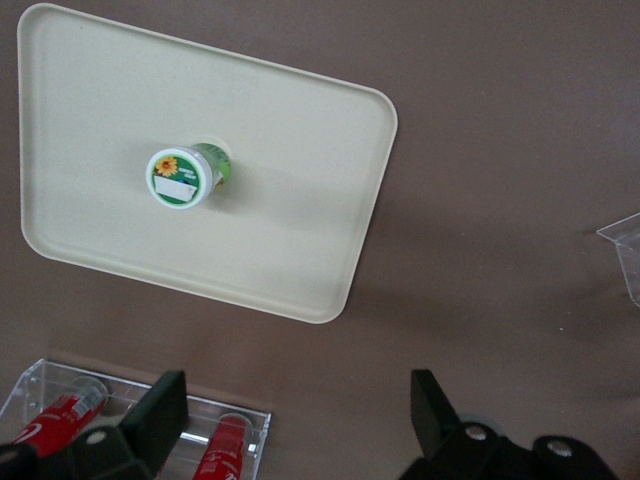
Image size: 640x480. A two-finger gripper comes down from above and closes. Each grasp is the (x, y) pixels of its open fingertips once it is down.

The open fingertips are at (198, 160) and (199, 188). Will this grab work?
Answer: No

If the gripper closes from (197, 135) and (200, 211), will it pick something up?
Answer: Yes

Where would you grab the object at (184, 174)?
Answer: [[170, 135], [207, 210]]

